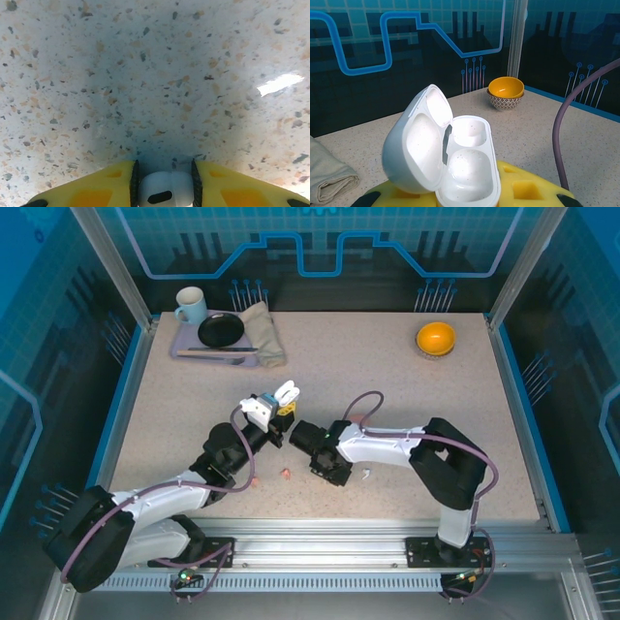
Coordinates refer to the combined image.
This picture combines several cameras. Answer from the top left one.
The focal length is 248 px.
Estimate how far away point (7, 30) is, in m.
0.080
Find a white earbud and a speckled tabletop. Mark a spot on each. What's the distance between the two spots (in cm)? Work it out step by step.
White earbud: at (161, 195), depth ≈ 8.3 cm
Speckled tabletop: at (161, 23), depth ≈ 7.5 cm
Gap in the image plane ≈ 5.6 cm
Depth gap = 8.3 − 7.5 = 0.8 cm
Total distance = √(gap in the image plane² + depth gap²) = √(5.6² + 0.8²) = 5.7 cm
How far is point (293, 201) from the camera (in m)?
0.061
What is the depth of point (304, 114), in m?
0.081
